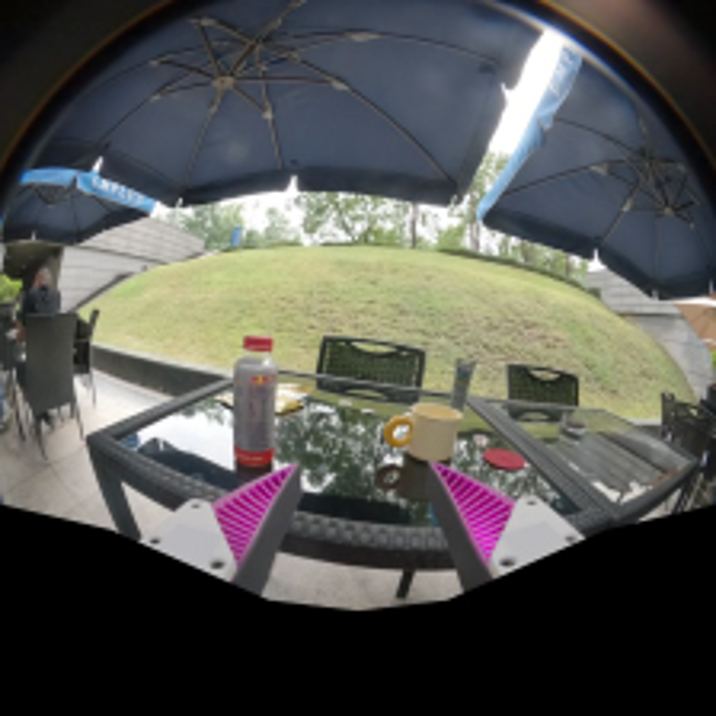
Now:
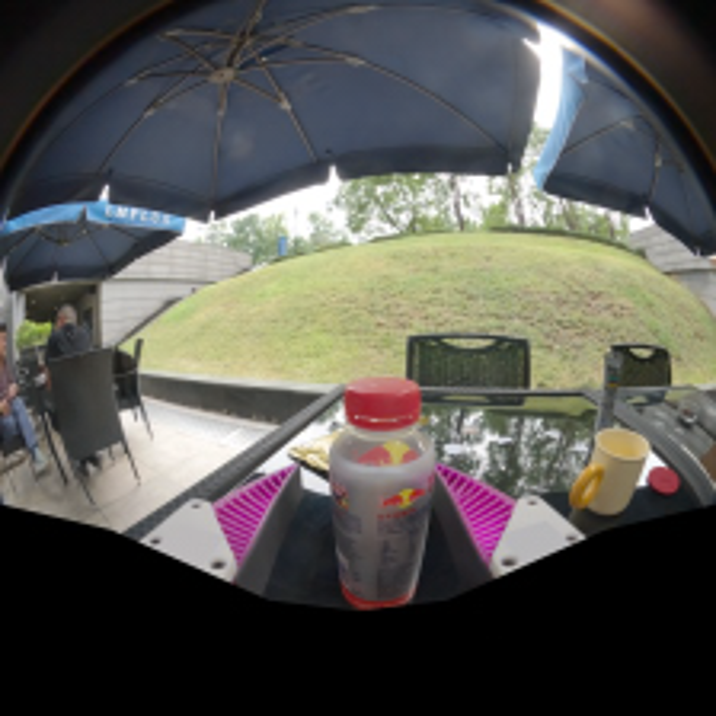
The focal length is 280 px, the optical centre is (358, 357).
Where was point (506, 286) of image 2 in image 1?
[439, 306]
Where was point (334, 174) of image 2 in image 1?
[293, 184]
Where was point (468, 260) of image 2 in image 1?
[407, 277]
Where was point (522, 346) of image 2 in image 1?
[419, 356]
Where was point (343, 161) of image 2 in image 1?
[304, 173]
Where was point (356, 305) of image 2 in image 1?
[293, 305]
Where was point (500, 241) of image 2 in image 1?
[445, 263]
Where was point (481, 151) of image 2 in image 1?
[430, 182]
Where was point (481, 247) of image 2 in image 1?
[424, 267]
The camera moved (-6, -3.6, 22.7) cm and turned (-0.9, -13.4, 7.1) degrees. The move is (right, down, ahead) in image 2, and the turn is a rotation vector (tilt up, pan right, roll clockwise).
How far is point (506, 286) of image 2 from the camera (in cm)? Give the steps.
Match in image 1: (439, 306)
Lens distortion: too large to triangulate
Depth: about 354.2 cm
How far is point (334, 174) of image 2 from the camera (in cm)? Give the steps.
Match in image 1: (293, 184)
Lens distortion: too large to triangulate
Depth: about 164.9 cm
